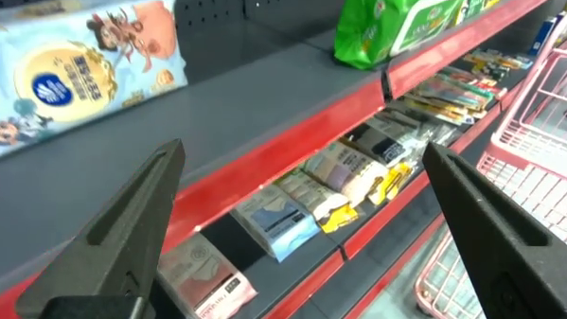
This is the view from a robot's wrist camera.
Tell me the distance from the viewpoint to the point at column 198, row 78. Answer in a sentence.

It's about 41.1 cm away.

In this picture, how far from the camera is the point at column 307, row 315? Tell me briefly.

95.8 cm or so.

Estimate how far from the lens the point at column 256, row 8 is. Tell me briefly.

Around 60.6 cm.

